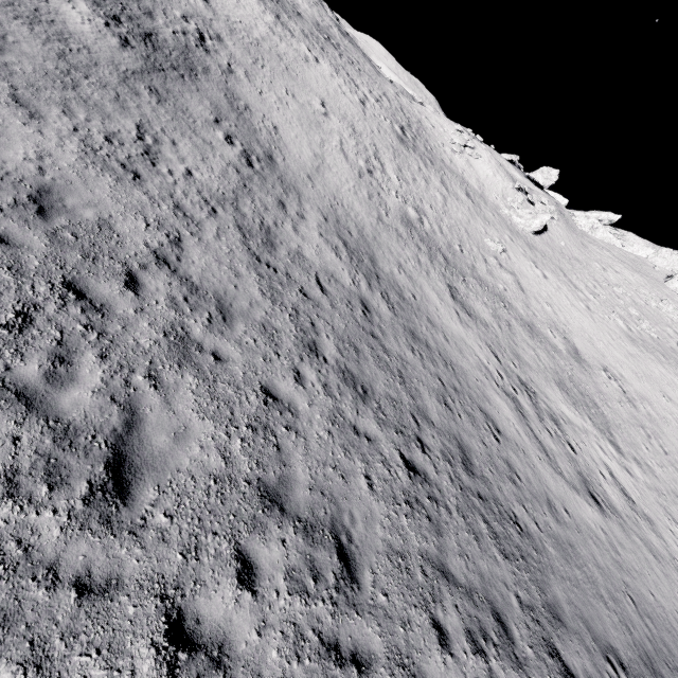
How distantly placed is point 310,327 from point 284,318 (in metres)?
0.86

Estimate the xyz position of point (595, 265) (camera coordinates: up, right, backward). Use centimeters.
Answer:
(839, 2927, -3862)

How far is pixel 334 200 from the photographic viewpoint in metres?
16.5

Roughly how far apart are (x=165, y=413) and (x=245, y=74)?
18928 millimetres

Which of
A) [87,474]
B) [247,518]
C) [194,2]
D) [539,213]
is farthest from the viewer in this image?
[539,213]

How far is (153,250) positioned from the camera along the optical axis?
26.1ft

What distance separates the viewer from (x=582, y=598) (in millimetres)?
9570

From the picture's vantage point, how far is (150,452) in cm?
535

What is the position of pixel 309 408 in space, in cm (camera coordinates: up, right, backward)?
(-162, -68, -791)

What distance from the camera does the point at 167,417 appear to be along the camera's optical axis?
19.1 feet

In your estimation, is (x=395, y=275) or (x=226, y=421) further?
(x=395, y=275)

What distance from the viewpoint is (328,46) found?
3178 centimetres

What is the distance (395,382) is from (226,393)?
5628 mm

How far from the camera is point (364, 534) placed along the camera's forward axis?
6730mm

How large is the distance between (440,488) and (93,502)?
7540 mm

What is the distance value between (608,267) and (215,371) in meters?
49.2

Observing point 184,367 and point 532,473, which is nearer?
point 184,367

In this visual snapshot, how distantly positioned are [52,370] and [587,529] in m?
16.4

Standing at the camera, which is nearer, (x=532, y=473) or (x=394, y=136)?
(x=532, y=473)

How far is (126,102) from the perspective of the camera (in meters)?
10.7

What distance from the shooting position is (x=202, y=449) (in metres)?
5.86

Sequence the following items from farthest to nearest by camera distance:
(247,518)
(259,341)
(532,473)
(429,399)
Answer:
(532,473)
(429,399)
(259,341)
(247,518)

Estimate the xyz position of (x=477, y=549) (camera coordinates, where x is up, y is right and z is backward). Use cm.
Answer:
(-515, 339, -830)
